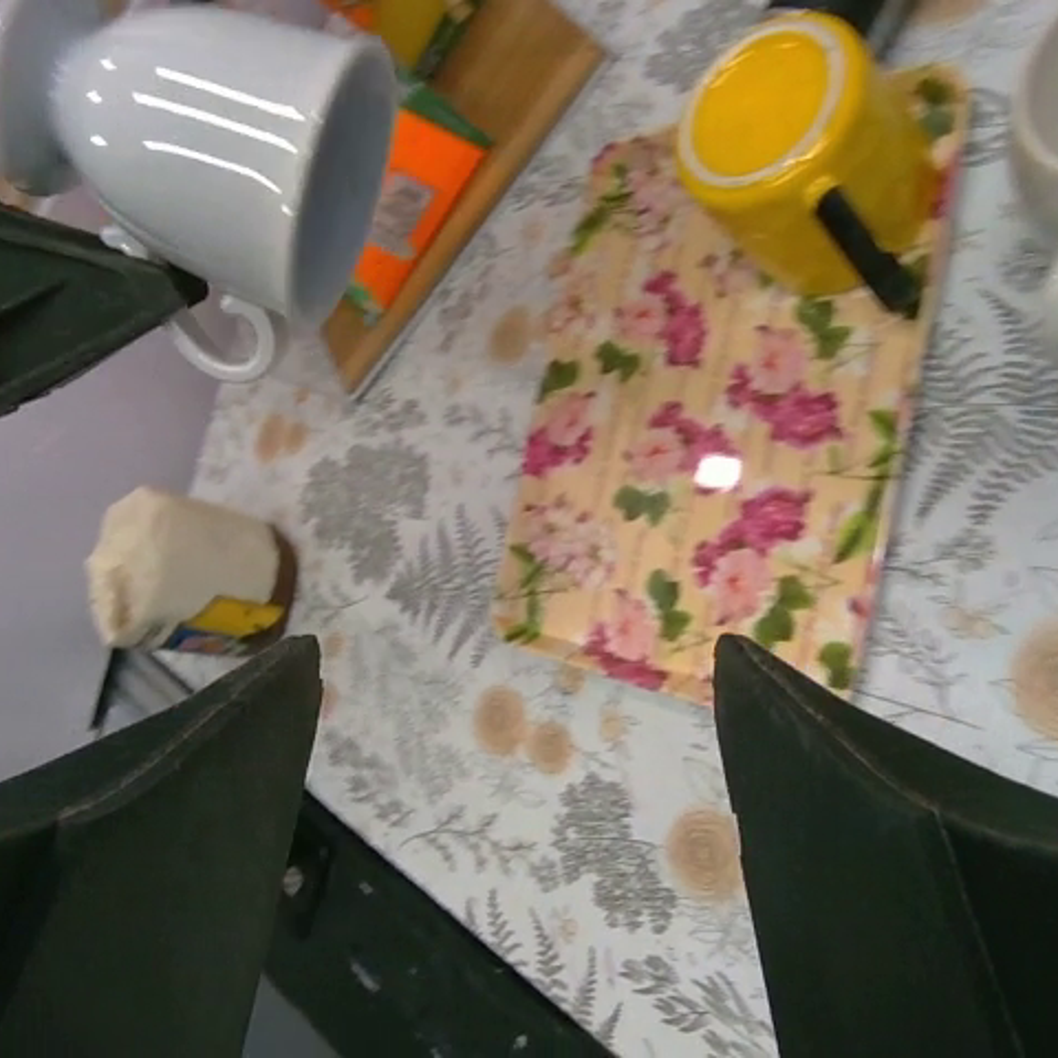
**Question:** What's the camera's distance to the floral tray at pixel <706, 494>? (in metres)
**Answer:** 0.424m.

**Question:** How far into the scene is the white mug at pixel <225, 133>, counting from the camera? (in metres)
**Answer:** 0.219m.

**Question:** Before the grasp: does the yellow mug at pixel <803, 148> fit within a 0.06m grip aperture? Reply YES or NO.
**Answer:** NO.

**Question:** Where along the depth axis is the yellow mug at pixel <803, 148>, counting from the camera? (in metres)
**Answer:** 0.323m.

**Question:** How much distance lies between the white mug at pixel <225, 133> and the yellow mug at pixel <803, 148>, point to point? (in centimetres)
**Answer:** 21.3cm.

